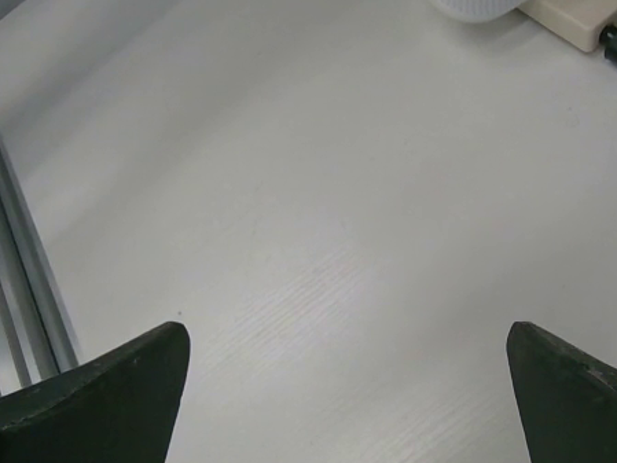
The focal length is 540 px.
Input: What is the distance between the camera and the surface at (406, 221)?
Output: about 0.390 m
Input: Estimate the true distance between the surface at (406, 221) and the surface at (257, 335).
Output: about 0.137 m
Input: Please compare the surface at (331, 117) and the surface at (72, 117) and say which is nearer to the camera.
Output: the surface at (331, 117)
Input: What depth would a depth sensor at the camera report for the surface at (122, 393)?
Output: about 0.110 m
